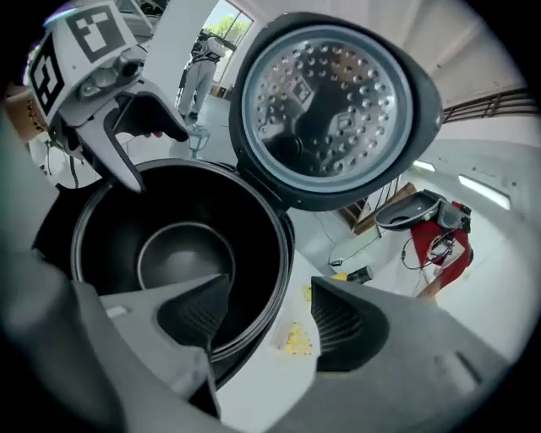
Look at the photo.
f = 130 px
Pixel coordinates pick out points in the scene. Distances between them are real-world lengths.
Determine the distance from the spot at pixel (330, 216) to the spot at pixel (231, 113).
2077 mm
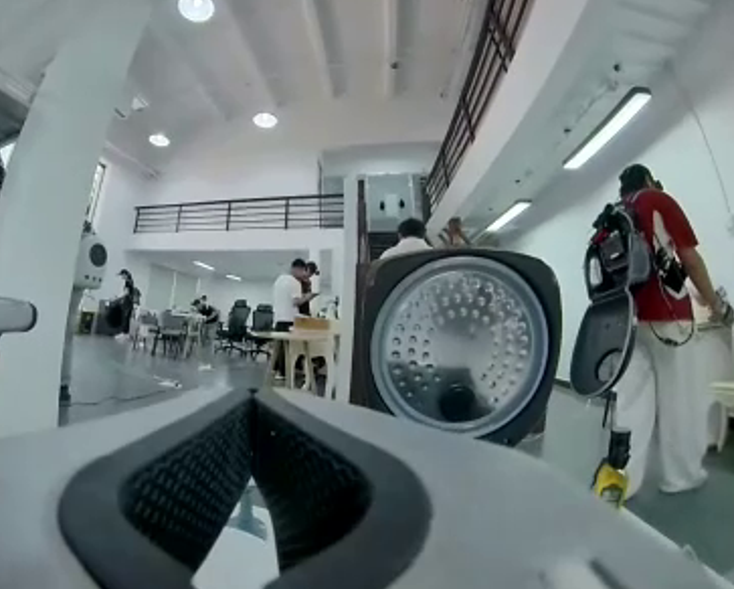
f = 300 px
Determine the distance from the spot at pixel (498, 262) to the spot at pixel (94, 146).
1279 mm
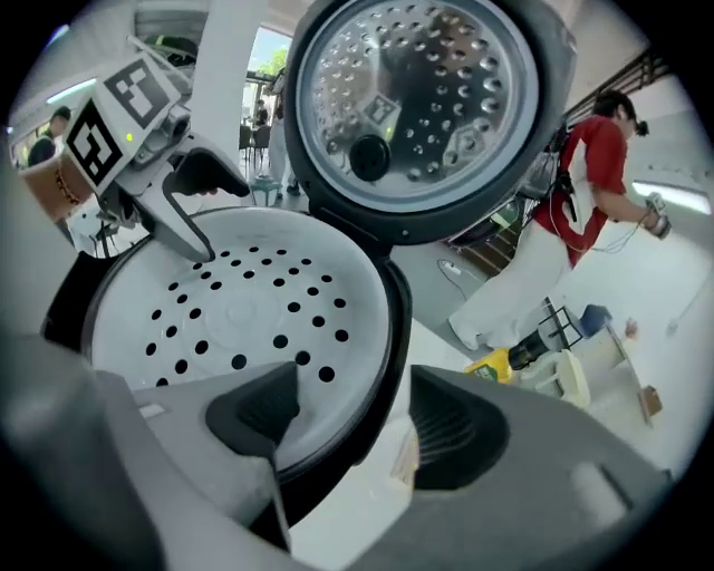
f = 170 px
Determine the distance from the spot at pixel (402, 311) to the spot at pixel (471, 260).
2337 mm
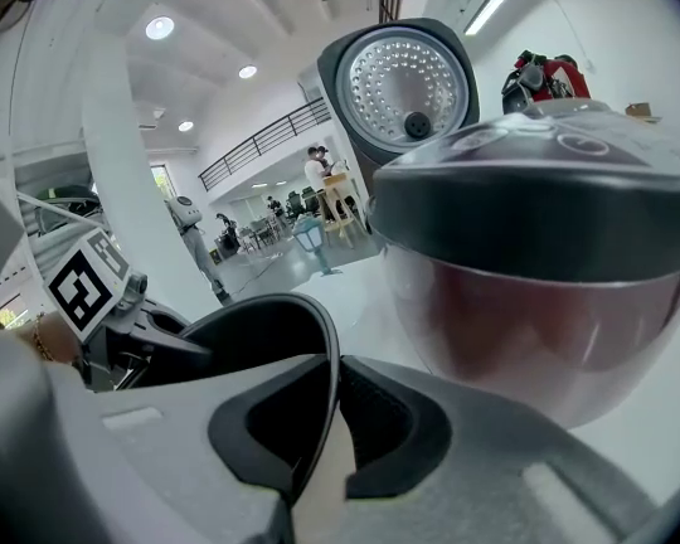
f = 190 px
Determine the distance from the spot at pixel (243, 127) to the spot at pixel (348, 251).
5915 mm
